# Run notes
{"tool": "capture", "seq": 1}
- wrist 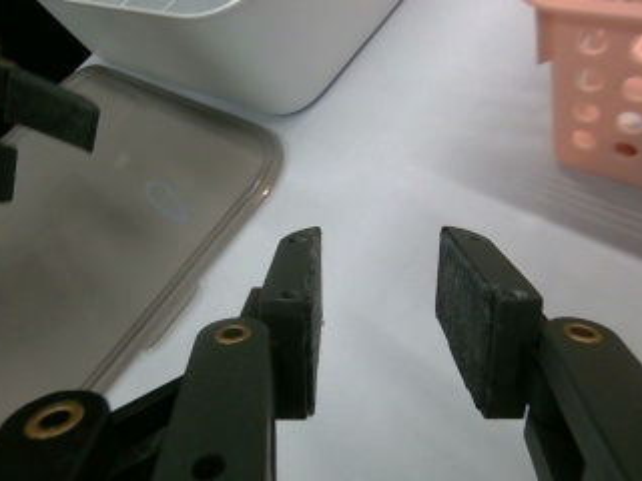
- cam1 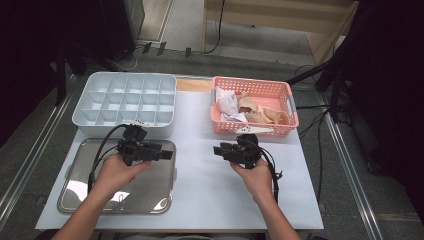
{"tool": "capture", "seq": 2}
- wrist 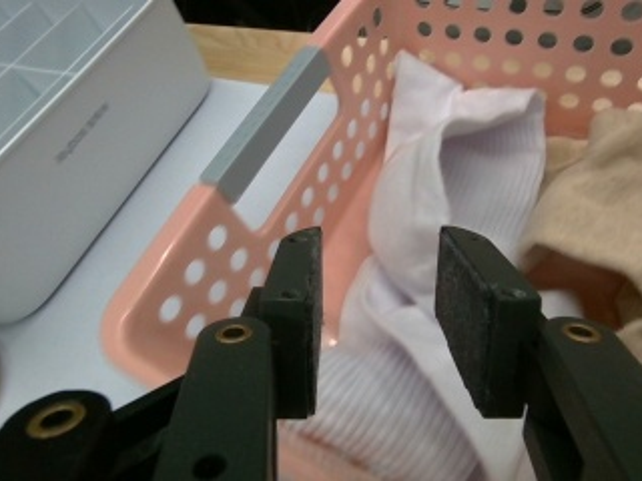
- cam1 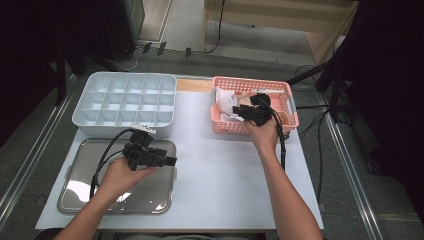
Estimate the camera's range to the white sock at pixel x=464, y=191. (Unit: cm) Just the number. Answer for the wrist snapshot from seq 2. 20.6
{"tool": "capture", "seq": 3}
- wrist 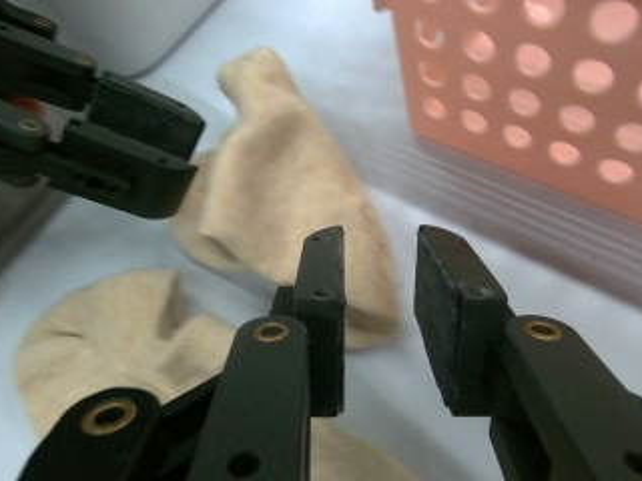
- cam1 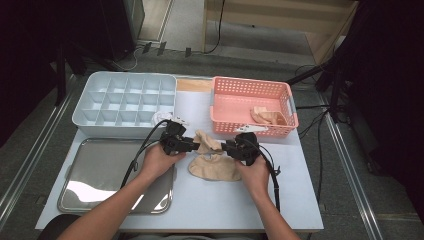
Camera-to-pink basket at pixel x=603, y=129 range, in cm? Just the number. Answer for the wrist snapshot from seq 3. 11.2
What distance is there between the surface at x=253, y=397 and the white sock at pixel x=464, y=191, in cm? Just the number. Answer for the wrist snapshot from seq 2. 17.2
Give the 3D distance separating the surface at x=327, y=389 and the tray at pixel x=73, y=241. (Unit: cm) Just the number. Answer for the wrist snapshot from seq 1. 21.8
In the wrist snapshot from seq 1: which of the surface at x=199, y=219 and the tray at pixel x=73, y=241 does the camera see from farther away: tray at pixel x=73, y=241
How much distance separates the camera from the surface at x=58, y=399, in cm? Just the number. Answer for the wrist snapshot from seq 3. 15.1
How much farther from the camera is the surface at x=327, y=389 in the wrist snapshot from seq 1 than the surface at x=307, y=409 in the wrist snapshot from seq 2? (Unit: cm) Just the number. 9.8
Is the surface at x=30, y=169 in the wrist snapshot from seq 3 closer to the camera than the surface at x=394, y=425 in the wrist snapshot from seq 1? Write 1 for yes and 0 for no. 1
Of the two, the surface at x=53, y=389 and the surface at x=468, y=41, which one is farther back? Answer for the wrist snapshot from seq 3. surface at x=53, y=389
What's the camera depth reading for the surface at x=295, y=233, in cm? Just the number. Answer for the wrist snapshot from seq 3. 13.6
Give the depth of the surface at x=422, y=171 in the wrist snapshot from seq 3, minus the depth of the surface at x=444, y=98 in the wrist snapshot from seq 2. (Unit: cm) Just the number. -6.6
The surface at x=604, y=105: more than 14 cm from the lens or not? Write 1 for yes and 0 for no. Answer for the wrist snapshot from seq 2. 1
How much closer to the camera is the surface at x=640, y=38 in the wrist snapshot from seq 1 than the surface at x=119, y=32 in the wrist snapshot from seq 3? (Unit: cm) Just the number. 9.6
